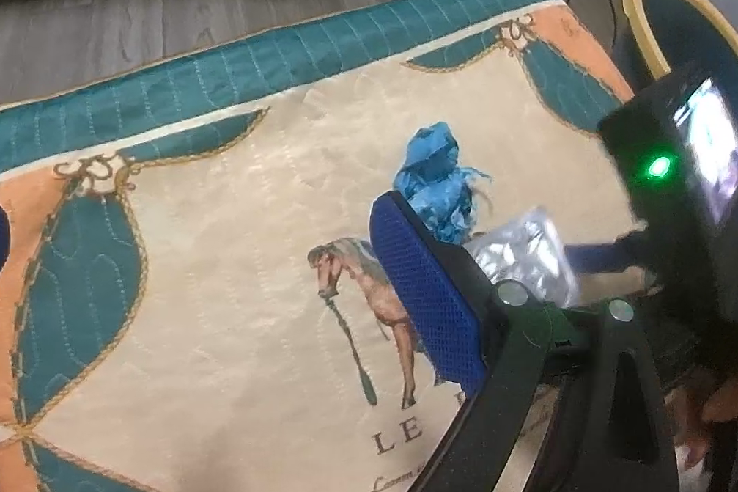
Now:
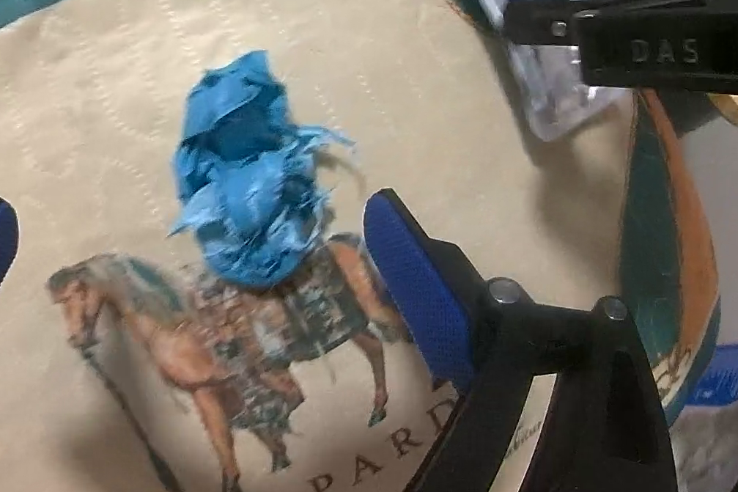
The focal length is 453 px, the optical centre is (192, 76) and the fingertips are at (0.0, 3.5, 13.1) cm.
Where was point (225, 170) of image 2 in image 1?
[426, 186]
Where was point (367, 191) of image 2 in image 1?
[493, 211]
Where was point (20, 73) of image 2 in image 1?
[291, 124]
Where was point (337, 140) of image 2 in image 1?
[481, 175]
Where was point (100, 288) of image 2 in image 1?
[341, 258]
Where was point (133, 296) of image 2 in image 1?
[362, 264]
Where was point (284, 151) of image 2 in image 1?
[458, 176]
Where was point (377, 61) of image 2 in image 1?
[499, 136]
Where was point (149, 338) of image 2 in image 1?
[370, 291]
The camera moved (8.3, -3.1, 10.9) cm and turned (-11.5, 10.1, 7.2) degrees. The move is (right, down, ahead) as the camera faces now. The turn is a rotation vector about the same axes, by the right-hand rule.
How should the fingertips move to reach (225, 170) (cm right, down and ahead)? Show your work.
Match in image 1: (426, 186)
Lens distortion: too large to triangulate
Estimated depth ≈ 14.3 cm
Right of the camera = (x - centre x) * depth / focal length = (225 - 192) * 14.3 / 453 = 1.0 cm
Down from the camera = (y - centre y) * depth / focal length = (170 - 76) * 14.3 / 453 = 3.0 cm
Offset = (right, down, depth) - fingertips = (1.0, 3.0, 14.3) - (0.0, 3.5, 13.1) = (1.0, -0.5, 1.2) cm
Between the fingers? maybe
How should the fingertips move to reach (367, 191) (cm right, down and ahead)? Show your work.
Match in image 1: (493, 211)
Lens distortion: too large to triangulate
Estimated depth ≈ 15.6 cm
Right of the camera ≈ 6.5 cm
Down from the camera ≈ 4.3 cm
Offset = (right, down, depth) - fingertips = (6.5, 4.3, 15.6) - (0.0, 3.5, 13.1) = (6.5, 0.8, 2.5) cm
Between the fingers? no
